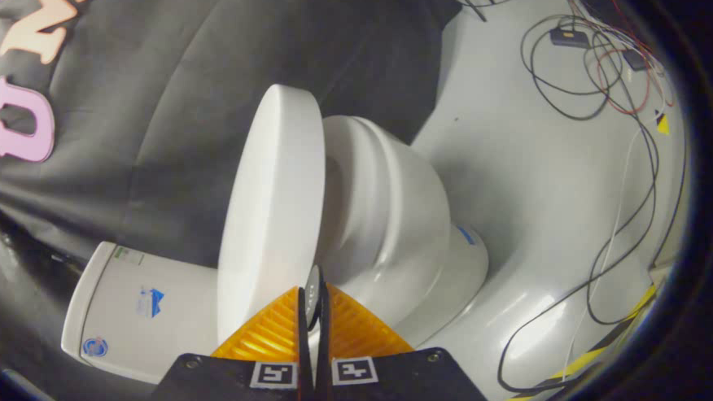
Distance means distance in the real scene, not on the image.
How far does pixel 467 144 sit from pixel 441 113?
158 millimetres

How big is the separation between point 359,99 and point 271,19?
1.034 ft

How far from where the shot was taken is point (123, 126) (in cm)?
45.6

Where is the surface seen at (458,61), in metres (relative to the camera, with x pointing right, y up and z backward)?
(0.318, 0.449, -0.637)

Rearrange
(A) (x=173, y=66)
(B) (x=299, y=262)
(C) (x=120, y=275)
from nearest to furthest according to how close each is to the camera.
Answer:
(B) (x=299, y=262) → (C) (x=120, y=275) → (A) (x=173, y=66)

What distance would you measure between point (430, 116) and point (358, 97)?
22.2cm

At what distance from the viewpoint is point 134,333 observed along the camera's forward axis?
26.5cm

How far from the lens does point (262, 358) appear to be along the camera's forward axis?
3.08 inches

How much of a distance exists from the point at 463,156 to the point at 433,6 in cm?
56.7

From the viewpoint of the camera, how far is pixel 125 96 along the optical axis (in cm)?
41.4

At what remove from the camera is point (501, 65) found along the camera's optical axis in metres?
0.510

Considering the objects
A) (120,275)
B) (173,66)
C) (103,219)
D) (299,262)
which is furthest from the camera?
(103,219)

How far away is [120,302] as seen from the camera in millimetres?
295

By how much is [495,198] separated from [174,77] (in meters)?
0.748

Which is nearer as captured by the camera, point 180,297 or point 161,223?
point 180,297

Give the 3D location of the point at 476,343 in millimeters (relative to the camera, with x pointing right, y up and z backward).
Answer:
(201, -255, -332)

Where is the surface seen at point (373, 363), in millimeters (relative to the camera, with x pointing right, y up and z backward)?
(8, -62, -73)

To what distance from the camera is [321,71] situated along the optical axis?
21.94 inches

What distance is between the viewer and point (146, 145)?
0.513m

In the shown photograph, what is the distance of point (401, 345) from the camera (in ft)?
0.301

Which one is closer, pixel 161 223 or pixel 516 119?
pixel 516 119

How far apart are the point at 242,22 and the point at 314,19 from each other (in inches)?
6.44

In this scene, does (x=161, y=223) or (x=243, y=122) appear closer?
(x=243, y=122)
